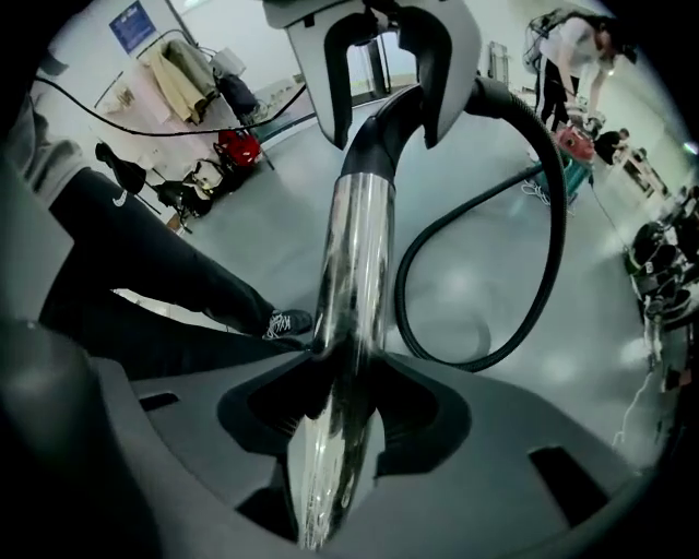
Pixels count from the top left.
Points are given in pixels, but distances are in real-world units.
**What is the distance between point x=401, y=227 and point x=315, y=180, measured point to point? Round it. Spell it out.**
twenty-eight inches

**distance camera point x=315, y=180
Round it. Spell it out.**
forty-two inches

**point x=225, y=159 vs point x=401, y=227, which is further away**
point x=225, y=159

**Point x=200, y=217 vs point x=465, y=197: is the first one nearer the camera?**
no

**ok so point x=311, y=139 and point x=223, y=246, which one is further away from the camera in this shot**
point x=311, y=139

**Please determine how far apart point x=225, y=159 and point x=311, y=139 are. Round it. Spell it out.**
thirty-five inches

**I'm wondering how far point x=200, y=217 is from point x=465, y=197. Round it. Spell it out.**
eighty-nine inches

